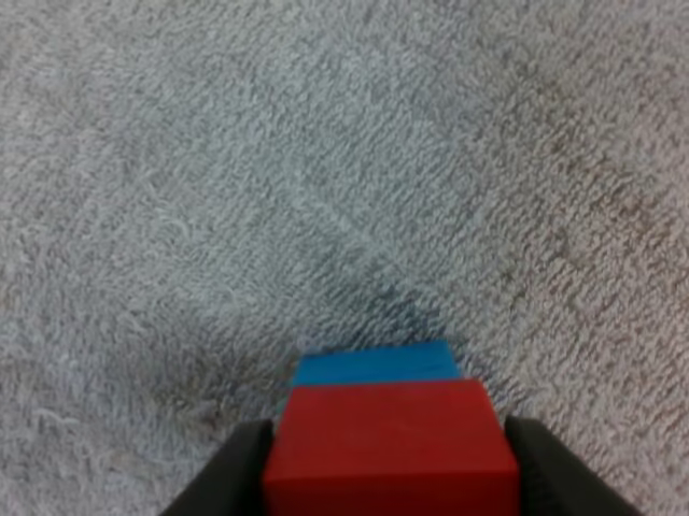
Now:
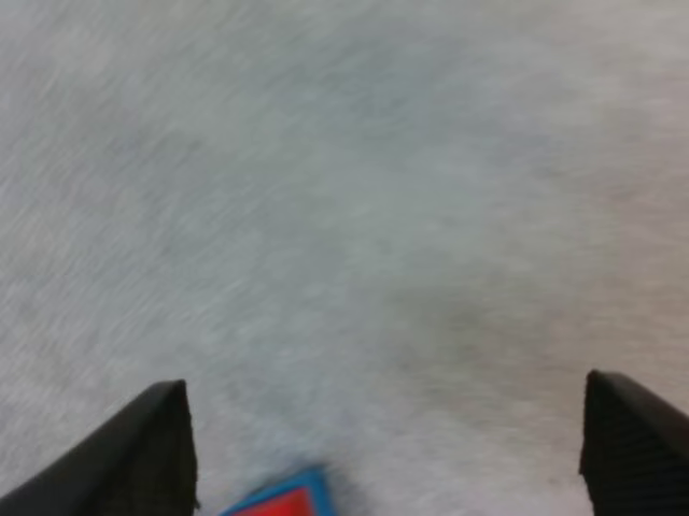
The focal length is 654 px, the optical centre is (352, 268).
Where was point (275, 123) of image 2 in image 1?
out of view
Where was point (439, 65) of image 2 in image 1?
out of view
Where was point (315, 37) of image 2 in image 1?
out of view
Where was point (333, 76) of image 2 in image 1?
out of view
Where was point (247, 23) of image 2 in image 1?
out of view
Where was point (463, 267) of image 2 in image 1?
out of view
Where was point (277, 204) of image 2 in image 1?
out of view
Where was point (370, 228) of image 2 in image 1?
out of view
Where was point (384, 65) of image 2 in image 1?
out of view
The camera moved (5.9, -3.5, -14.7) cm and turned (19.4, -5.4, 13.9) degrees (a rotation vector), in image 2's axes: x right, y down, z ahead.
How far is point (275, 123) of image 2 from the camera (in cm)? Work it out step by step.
Match in image 1: out of view, so can't triangulate
Depth by eye ≈ 31.6 cm
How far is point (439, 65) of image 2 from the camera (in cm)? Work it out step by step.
Match in image 1: out of view, so can't triangulate
Depth by eye ≈ 31.2 cm
